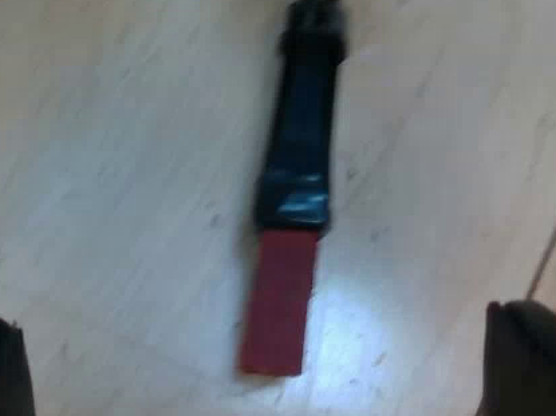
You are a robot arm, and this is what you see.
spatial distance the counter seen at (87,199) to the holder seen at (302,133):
0.090m.
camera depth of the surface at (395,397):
0.301m.
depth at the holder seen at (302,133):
0.286m.
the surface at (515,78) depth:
0.332m.
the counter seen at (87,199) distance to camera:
0.312m.
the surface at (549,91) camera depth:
0.332m.
